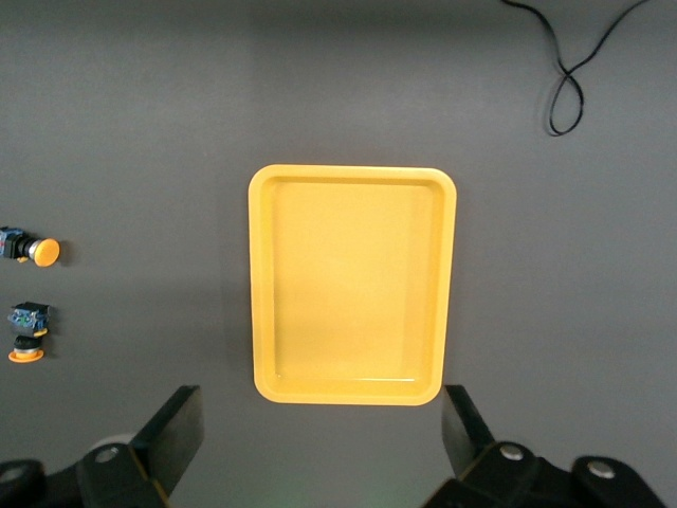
What distance separates the spot at (468, 378) from the camera, in m? -> 0.601 m or so.
Estimate how far from the lens the spot at (641, 204) is. Answer in m. -> I'd estimate 0.542 m.
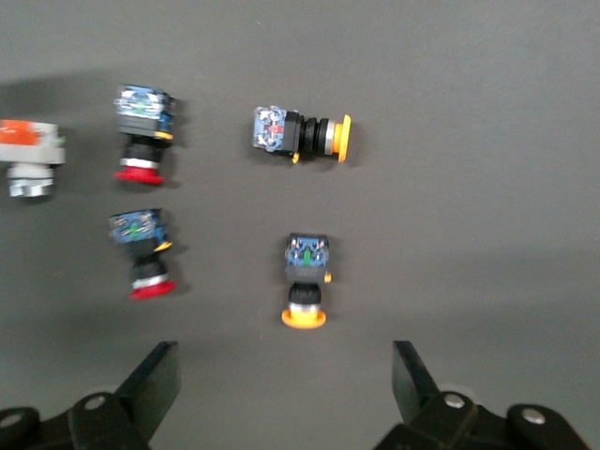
What distance separates the spot at (183, 186) from the camera, in m? -> 0.333 m or so.
Estimate how far from the lens the spot at (530, 148) is. Answer in m. -> I'd estimate 0.317 m.
